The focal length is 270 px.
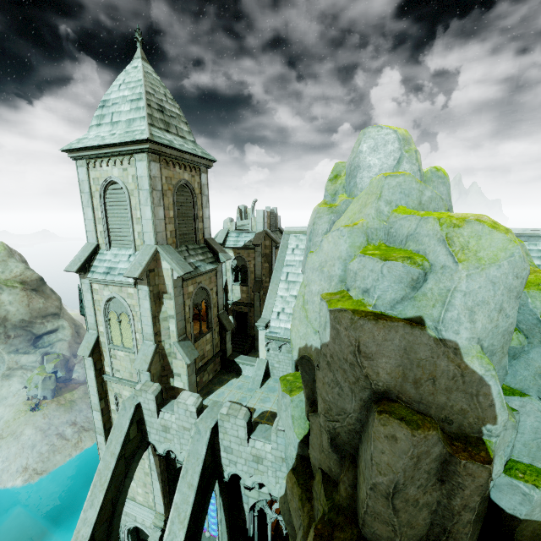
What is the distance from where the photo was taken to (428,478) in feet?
16.3

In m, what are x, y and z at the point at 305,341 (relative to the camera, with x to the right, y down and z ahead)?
(1.05, 2.12, 8.11)

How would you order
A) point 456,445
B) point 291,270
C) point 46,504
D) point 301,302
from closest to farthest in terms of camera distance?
point 456,445, point 301,302, point 291,270, point 46,504

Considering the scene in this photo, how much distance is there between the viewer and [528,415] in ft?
19.5

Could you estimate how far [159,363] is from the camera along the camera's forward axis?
14.4 m

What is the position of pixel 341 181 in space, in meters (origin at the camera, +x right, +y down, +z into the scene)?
(2.82, -3.52, 10.68)

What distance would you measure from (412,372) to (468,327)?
4.42 feet

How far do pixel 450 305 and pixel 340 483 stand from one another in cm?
532

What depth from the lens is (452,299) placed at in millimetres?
5055

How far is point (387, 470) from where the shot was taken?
4.82 m

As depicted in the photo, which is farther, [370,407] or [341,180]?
[341,180]

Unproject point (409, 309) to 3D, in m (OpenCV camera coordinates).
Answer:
(2.90, 0.82, 5.64)

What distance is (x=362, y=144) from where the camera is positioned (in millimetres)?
9594

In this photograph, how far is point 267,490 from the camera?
12672mm

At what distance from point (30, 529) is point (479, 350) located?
6022 cm

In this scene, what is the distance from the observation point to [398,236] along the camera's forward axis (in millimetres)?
6398

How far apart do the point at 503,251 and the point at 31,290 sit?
245 feet

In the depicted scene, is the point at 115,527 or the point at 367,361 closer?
the point at 367,361

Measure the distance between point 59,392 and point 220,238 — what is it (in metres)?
49.5

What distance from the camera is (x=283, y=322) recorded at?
1744 cm

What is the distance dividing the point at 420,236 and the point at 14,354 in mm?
72469

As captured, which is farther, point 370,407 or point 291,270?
point 291,270

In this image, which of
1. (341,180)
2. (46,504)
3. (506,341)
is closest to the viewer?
(506,341)
